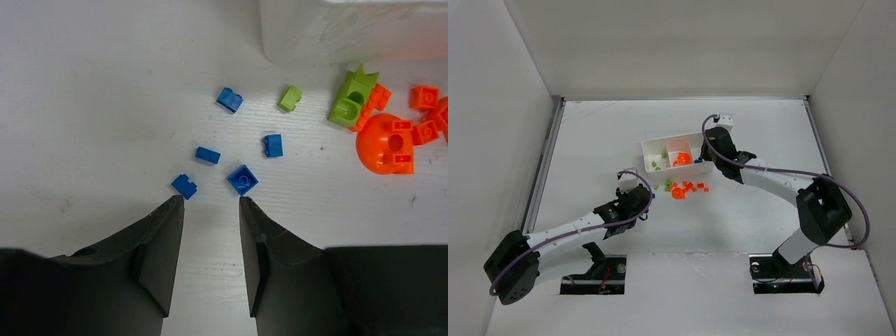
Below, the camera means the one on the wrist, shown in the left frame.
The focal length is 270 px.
the green block at <350, 105> fingertip range: 123 millimeters
left/right shift for the orange dome at <381, 144>: 121 millimeters right
